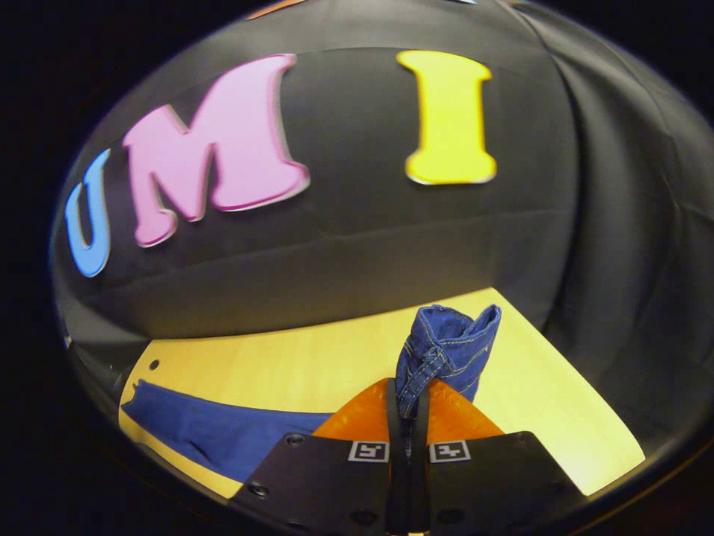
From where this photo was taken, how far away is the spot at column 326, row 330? Close to 54.8 centimeters.
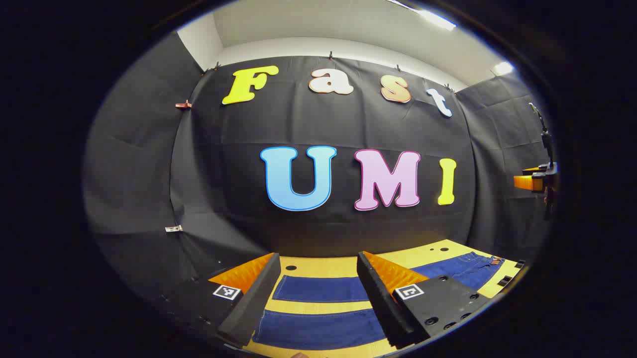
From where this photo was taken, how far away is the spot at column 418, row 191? Close to 70.9 centimeters.
